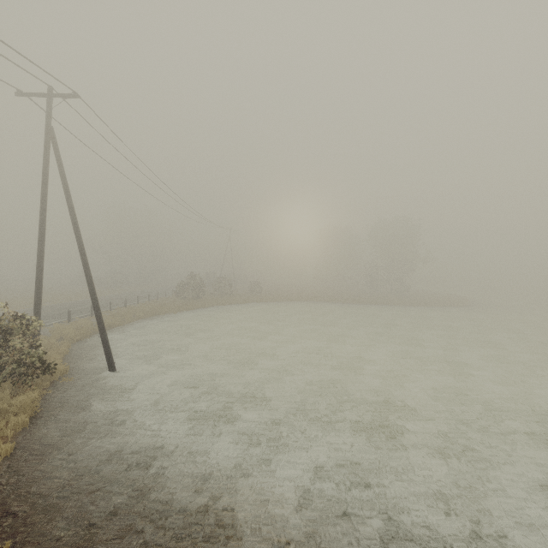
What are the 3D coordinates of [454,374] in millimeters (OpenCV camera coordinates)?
(8952, 4997, 13609)

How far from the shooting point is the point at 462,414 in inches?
384

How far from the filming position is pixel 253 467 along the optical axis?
663 centimetres

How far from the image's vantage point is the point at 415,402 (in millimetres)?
10578

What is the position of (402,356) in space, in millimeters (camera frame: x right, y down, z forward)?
(7613, 4882, 16188)

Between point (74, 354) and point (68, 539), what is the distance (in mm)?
11801

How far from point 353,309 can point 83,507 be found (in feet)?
103

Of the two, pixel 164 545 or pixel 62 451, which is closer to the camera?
pixel 164 545

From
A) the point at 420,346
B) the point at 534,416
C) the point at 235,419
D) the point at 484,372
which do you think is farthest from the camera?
the point at 420,346

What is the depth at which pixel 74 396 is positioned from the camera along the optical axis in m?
9.74

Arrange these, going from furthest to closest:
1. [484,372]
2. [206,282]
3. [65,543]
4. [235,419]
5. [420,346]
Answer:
1. [206,282]
2. [420,346]
3. [484,372]
4. [235,419]
5. [65,543]

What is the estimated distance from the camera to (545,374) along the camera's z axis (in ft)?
46.0

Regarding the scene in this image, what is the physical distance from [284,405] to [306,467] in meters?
3.17

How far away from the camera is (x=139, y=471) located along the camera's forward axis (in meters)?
6.35

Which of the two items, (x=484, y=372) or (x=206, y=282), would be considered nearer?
(x=484, y=372)

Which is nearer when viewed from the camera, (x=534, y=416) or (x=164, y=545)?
(x=164, y=545)

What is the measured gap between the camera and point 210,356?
1494 cm

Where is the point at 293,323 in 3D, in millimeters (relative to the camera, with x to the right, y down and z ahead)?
(1746, 4461, 24828)

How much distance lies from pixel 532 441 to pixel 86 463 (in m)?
12.4

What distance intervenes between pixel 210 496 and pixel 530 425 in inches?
417
